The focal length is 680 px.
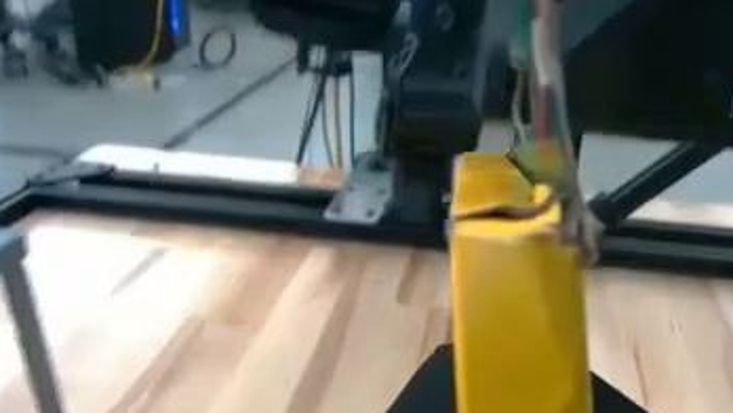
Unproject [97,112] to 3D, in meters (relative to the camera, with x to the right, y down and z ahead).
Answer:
(-1.448, -0.503, 3.924)

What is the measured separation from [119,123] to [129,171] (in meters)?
3.257

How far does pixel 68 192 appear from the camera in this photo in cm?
68.9

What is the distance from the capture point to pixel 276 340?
48.8cm

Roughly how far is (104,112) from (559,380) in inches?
163.80

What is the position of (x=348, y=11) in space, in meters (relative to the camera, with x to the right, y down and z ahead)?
(-0.004, -0.054, 0.194)

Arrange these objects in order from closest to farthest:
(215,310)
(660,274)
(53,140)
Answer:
(215,310) → (660,274) → (53,140)

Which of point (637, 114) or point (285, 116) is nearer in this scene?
point (637, 114)

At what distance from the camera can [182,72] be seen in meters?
4.811

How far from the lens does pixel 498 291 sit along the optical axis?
6.0cm

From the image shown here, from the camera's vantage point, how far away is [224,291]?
55.0 cm

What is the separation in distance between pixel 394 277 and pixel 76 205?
326 mm

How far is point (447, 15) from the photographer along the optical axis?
0.162 m

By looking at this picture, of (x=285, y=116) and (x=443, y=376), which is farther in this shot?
(x=285, y=116)

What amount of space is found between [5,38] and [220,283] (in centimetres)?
481.9

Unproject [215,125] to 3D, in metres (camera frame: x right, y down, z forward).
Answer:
(-0.794, -0.428, 3.798)

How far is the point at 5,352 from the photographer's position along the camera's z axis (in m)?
0.476

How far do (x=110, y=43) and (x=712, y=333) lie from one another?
178.86 inches

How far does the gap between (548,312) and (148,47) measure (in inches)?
194.88

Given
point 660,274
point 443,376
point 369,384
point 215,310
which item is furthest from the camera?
point 660,274

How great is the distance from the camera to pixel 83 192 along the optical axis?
69.0 centimetres

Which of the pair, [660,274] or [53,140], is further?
[53,140]

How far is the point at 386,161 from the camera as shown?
0.716 meters
